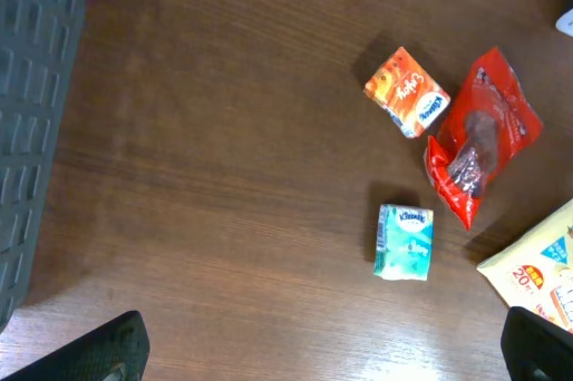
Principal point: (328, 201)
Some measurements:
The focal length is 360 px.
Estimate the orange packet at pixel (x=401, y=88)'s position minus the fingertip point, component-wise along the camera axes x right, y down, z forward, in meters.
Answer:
(0.073, -0.143, 0.255)
